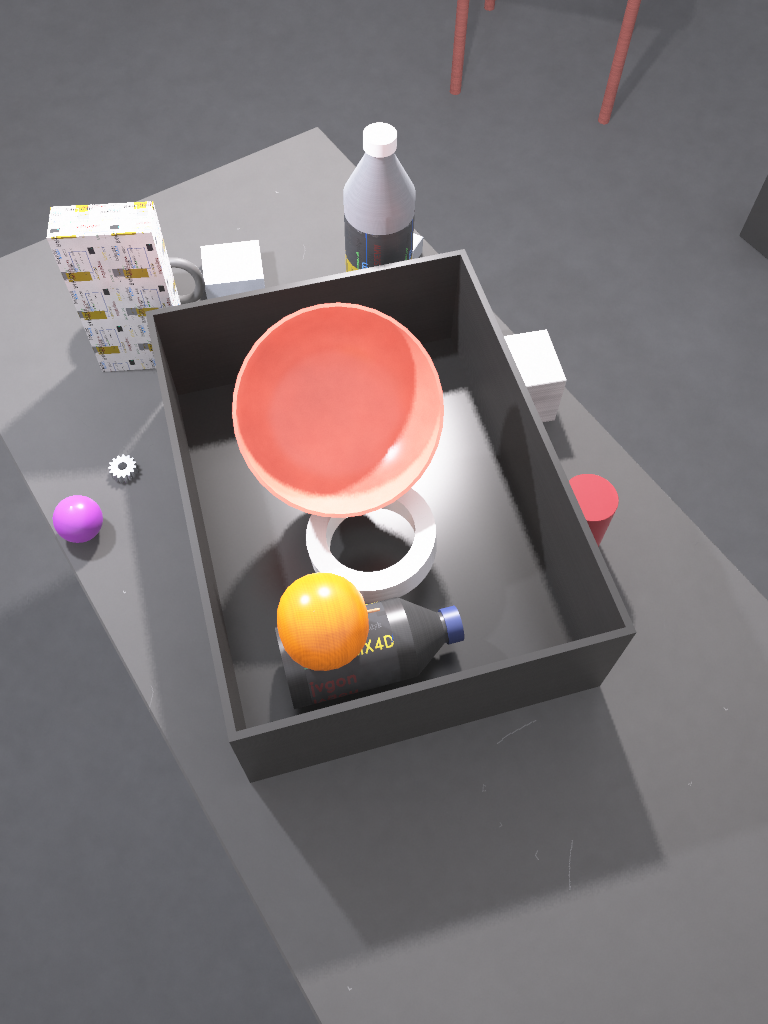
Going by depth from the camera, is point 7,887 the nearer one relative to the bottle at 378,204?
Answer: No.
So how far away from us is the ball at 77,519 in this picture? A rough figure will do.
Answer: 779 mm.
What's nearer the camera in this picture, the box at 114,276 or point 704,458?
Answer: The box at 114,276.
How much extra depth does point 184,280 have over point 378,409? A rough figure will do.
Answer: 200 mm.
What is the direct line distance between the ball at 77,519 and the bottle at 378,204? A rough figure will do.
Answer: 391 mm.
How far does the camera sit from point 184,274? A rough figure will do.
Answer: 978 mm.
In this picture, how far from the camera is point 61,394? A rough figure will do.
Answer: 895 mm.
